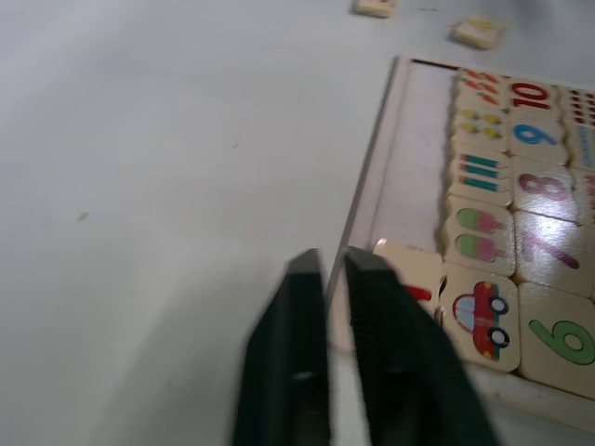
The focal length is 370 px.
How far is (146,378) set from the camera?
118 mm

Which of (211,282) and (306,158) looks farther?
(306,158)

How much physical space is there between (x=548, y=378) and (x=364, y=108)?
0.150 metres

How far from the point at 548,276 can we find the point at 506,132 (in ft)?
0.282

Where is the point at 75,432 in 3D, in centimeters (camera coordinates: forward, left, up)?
(10.8, 6.6, -6.3)

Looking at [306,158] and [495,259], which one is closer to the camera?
[495,259]

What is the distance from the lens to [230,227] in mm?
154

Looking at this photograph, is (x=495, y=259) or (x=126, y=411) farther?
(x=495, y=259)

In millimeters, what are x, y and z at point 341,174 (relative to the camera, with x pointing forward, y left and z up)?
(174, -20, 23)

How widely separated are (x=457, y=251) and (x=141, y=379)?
0.125 m

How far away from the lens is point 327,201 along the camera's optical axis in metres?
0.164

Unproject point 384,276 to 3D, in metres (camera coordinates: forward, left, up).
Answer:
(0.081, -0.019, -0.012)

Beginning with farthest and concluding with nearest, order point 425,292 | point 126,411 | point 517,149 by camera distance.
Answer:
point 517,149 > point 425,292 > point 126,411

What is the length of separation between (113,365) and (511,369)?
132 mm

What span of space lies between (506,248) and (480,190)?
0.103ft

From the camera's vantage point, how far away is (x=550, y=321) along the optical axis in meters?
0.131

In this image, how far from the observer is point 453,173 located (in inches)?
6.80

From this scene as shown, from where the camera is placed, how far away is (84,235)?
149mm

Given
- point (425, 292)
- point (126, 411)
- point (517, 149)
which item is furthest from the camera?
point (517, 149)

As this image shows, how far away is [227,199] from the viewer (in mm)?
163

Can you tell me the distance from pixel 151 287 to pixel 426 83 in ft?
0.625

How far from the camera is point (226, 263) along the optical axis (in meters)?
0.143

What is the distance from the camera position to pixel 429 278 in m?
0.139
